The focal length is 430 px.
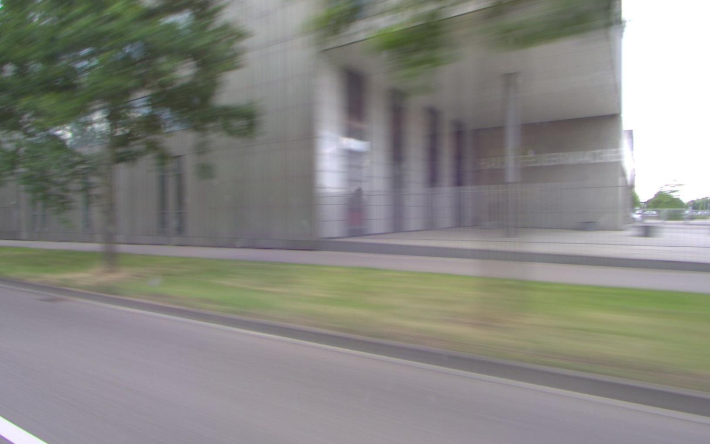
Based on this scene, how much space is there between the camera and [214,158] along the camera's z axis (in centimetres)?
1923

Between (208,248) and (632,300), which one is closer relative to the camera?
(632,300)

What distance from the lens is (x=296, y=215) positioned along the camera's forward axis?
16.6 m

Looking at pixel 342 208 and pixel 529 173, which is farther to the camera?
pixel 529 173

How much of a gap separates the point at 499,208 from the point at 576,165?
25.2 metres

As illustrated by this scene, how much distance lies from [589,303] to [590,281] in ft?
7.33

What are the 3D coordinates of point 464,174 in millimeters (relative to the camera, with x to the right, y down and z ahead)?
(7473, -3104, 28965)

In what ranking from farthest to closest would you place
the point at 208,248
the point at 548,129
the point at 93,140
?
1. the point at 548,129
2. the point at 93,140
3. the point at 208,248

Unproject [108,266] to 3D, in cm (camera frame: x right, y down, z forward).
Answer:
(-618, 107, 1099)

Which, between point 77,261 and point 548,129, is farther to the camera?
point 548,129

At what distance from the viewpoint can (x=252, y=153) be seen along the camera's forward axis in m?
17.9

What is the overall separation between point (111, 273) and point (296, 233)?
290 inches

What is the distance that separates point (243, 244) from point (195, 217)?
3326 millimetres

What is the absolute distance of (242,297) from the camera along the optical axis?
7.49 metres

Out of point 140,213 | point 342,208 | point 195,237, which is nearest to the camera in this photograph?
point 342,208

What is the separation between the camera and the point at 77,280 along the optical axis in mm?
9669

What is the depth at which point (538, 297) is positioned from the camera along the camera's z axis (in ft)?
24.1

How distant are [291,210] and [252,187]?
236 cm

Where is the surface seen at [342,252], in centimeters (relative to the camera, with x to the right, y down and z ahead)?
(-43, 104, 1542)

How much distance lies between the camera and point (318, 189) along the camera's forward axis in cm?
1596

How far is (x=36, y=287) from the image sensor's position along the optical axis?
9965 mm

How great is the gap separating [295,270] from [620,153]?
23.7 metres

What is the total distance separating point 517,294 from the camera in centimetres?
766
